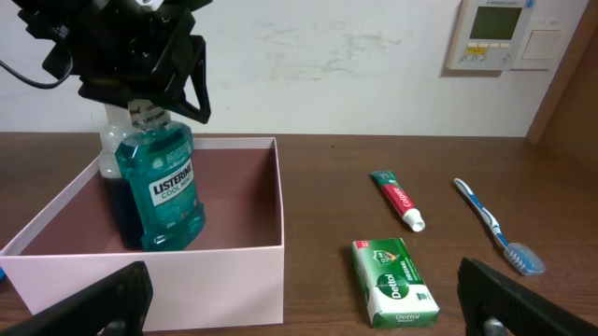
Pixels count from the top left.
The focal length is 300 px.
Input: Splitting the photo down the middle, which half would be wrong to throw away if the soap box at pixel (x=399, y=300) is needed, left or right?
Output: Right.
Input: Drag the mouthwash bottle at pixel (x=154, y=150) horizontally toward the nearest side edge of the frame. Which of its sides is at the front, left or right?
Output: Left.
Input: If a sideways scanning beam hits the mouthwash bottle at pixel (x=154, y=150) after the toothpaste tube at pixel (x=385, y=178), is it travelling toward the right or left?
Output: Left.
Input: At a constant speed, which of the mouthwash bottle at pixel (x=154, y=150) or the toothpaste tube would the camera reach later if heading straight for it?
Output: The toothpaste tube.
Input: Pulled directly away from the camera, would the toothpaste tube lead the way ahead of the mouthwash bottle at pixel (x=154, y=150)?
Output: Yes.
